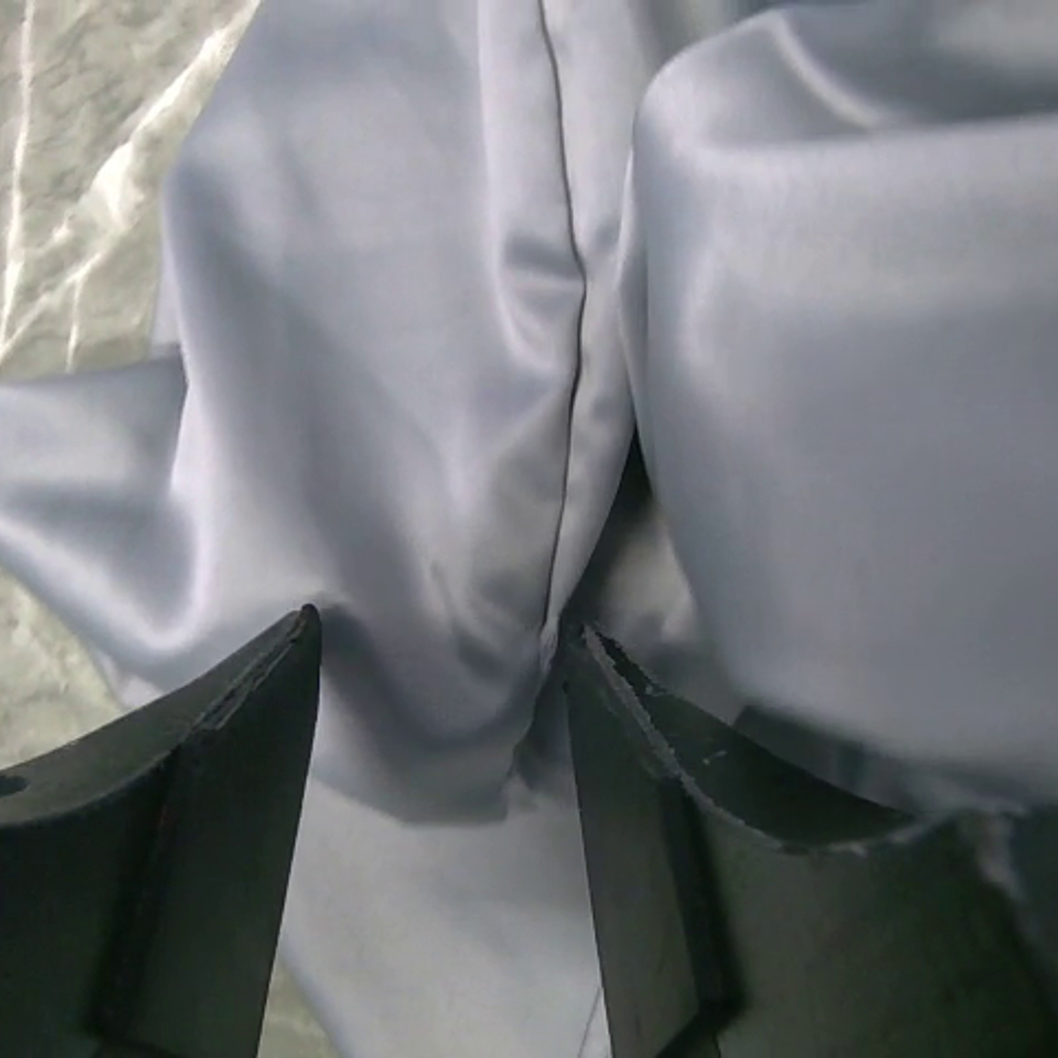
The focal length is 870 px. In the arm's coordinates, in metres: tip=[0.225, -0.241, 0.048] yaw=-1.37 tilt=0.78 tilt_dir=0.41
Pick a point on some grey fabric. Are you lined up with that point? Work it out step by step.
Grey fabric: pixel (865, 243)
Going straight down, the gripper lands at: (450, 630)
Gap right in the picture ≈ 0.054 m
Gap up in the picture ≈ 0.052 m
Picture right, in the arm's axes = (cos(yaw), sin(yaw)) = (cos(-1.37), sin(-1.37)) = (0.199, -0.980)
Picture up, in the arm's axes = (-sin(yaw), cos(yaw)) = (0.980, 0.199)
Move = gap right × picture right + gap up × picture up = 0.054 × (0.199, -0.980) + 0.052 × (0.980, 0.199) = (0.062, -0.043) m
Target = tip + move = (0.225, -0.241) + (0.062, -0.043) = (0.287, -0.284) m
Length of the move = √(0.062² + (-0.043)²) = 0.075 m
Lined up (within 0.02 m)? 0.075 ≥ 0.02, so no
